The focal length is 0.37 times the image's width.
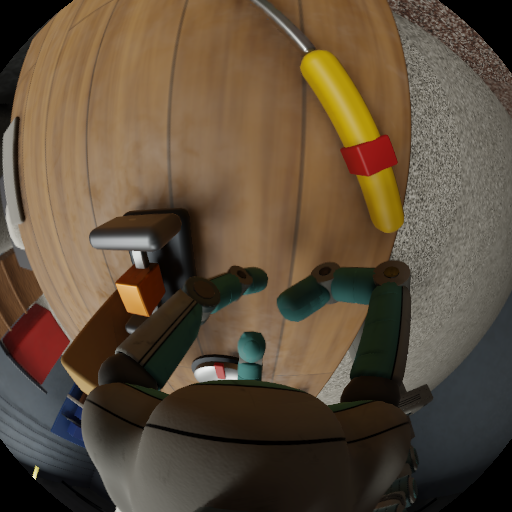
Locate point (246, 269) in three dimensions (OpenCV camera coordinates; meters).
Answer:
(-0.007, 0.010, 0.145)

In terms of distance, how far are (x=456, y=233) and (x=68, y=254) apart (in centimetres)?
214.1

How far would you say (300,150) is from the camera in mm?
164

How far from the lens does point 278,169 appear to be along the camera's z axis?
0.174m

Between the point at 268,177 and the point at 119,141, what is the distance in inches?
7.39

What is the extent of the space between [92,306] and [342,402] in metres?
0.455

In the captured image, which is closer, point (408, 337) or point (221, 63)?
point (408, 337)

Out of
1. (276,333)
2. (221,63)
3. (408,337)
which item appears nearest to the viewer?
(408,337)

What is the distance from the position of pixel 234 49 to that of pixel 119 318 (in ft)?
1.205

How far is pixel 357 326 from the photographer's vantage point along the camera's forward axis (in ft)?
0.889

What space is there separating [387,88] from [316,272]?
230 millimetres

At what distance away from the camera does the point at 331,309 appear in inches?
9.97

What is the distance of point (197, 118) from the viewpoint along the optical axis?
15.1cm

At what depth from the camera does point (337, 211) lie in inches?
7.49

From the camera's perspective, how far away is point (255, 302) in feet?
0.822

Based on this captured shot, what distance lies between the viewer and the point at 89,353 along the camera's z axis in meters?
0.147

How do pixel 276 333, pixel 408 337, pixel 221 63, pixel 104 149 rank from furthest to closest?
pixel 276 333
pixel 104 149
pixel 221 63
pixel 408 337

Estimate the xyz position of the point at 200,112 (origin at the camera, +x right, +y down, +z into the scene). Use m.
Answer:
(-0.056, -0.146, 0.148)

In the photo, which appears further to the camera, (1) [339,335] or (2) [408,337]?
(1) [339,335]

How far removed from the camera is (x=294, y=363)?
320mm

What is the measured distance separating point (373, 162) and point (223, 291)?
0.159m

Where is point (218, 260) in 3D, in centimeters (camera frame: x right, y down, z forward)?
(-4.5, 0.5, 22.3)

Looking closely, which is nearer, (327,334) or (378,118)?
(378,118)
